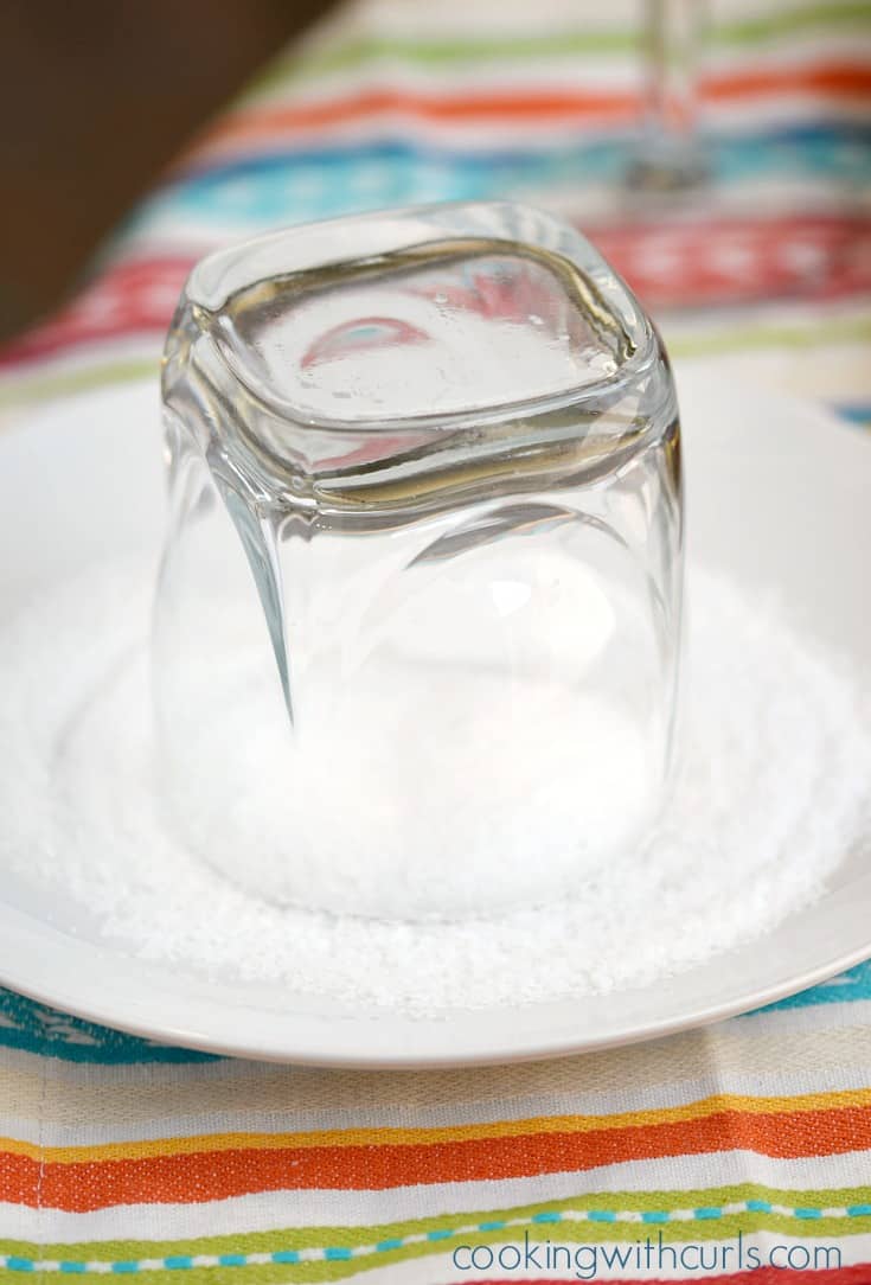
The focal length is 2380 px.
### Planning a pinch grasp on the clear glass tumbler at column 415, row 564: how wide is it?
About 8.2 centimetres across.

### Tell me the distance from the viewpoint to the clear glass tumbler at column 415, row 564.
About 36.8 centimetres from the camera.

